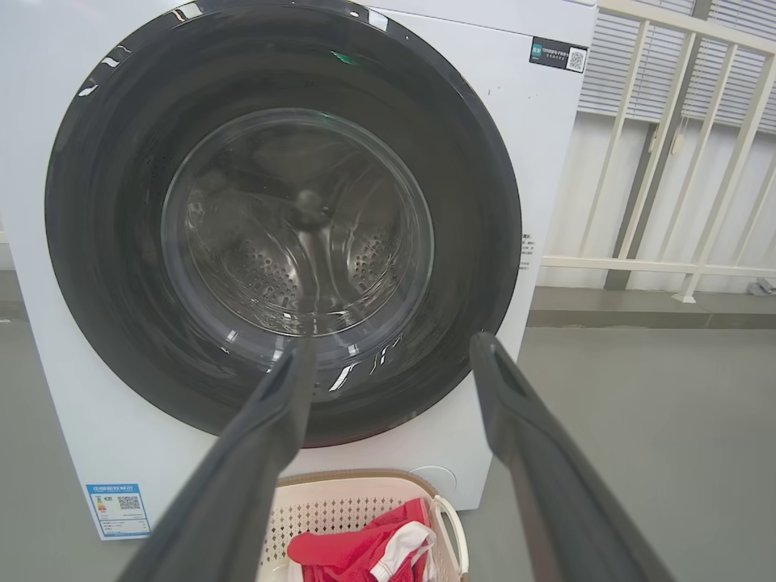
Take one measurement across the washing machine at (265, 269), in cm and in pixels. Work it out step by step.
Real size ≈ 59.3 cm
Edge pixels: (16, 269), (537, 269)
Size in pixels = 537 − 16 = 521 px
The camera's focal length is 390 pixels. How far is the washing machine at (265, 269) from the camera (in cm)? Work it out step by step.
Depth = focal length × real size / size in pixels = 390 × 59.3 / 521 = 44.4 cm
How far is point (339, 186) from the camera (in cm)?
47.2
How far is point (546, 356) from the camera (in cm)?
130.4
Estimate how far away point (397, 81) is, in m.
0.37
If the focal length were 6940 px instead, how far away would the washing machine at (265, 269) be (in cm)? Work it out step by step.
Depth = focal length × real size / size in pixels = 6940 × 59.3 / 521 = 789.9 cm
